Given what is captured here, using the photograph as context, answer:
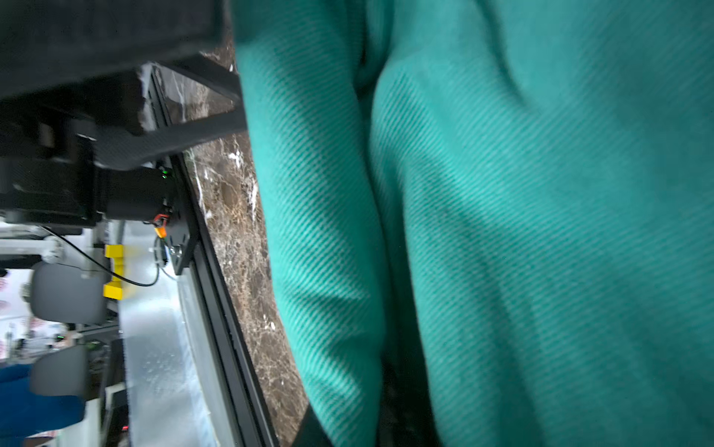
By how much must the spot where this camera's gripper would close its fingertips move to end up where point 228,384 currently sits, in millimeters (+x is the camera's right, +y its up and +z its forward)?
(-108, -76, 120)

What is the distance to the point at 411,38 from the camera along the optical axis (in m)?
0.07

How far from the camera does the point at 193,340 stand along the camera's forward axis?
0.26m

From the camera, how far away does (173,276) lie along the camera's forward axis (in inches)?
12.22

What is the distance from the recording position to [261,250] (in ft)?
0.62

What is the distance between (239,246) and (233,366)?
0.09 m

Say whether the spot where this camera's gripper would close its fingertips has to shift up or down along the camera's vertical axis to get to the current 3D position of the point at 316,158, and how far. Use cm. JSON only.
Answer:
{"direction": "up", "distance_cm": 6.8}

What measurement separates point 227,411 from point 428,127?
252mm

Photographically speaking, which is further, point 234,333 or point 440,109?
point 234,333

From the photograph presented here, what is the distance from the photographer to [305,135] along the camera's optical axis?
0.07 metres

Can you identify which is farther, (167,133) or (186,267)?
(186,267)

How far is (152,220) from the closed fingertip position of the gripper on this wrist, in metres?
0.32

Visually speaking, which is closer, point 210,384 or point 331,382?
point 331,382

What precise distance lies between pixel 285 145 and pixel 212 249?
226 millimetres

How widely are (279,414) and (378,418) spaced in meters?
0.13

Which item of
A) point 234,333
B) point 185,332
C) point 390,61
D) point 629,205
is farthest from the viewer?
point 185,332

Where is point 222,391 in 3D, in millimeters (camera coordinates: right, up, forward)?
(-112, -132, 215)

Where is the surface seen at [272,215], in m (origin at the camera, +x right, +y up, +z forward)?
(-0.023, 0.003, 0.072)

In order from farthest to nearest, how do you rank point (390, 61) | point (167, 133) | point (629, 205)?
point (167, 133)
point (390, 61)
point (629, 205)

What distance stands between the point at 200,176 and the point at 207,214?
0.150 feet

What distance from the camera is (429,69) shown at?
0.206ft

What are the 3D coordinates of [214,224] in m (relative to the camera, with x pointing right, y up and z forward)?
(-0.137, 0.003, 0.247)

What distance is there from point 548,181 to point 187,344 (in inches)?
13.29

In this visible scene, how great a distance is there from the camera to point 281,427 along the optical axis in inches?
6.46

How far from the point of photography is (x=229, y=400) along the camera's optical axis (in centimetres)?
20.9

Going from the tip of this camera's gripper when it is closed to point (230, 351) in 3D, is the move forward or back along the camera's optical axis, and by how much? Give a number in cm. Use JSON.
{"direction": "forward", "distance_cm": 11.9}

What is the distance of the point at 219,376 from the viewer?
0.22 m
